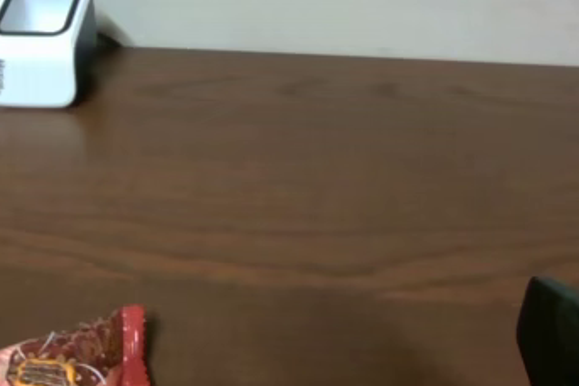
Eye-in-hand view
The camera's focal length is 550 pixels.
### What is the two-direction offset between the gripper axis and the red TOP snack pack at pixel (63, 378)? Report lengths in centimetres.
7.8 cm left; 13.1 cm down.

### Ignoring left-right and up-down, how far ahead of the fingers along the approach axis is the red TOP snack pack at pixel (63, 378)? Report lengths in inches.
4.1 in.

